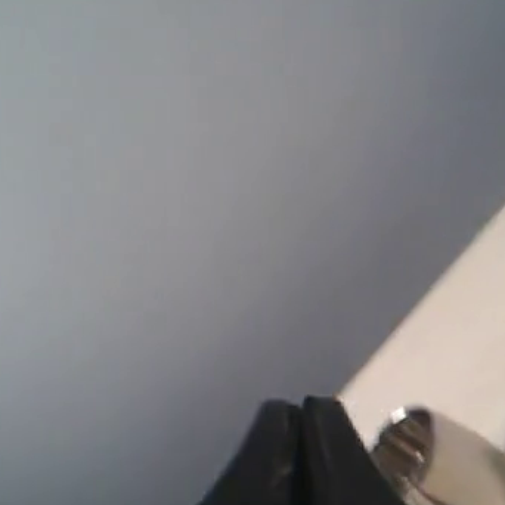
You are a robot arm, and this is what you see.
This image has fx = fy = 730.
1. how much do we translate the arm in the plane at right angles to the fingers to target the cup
9 cm right / 18 cm down
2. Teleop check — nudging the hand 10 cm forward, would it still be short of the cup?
yes
